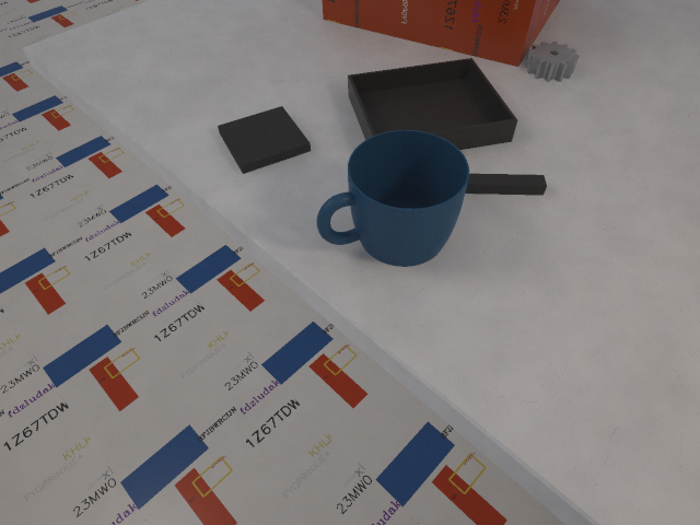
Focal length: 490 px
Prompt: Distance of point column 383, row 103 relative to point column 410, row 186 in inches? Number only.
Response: 6

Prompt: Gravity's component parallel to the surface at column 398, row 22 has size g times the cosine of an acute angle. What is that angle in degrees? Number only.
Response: 0

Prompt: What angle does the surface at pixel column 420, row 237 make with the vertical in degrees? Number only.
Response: 4

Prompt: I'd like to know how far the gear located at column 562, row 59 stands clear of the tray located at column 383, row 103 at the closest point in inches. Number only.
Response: 3

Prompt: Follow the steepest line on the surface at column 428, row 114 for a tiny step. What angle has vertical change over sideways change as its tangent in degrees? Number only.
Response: 0

